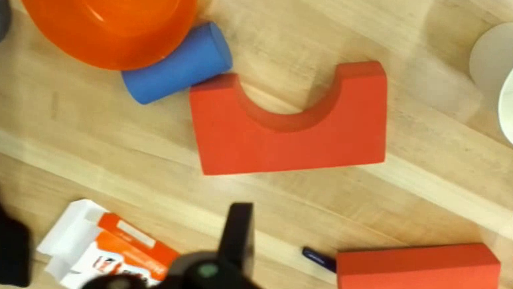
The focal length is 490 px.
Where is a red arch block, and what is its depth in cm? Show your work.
Location: (253, 140)
Edge pixels: (193, 127), (386, 111)
Size in pixels = sqrt((386 - 193)**2 + (127 - 111)**2) = 194 px
Actual size ~ 15.0 cm
Distance from the camera = focal length * actual size / size in pixels = 490 * 15.0 / 194 = 37.9 cm
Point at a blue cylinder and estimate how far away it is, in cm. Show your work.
Location: (197, 62)
Edge pixels: (125, 85), (226, 43)
Size in pixels = sqrt((226 - 125)**2 + (85 - 43)**2) = 109 px
Actual size ~ 8.0 cm
Distance from the camera = focal length * actual size / size in pixels = 490 * 8.0 / 109 = 36.0 cm
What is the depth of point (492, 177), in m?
0.44
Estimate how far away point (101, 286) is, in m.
0.10
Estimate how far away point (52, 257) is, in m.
0.48
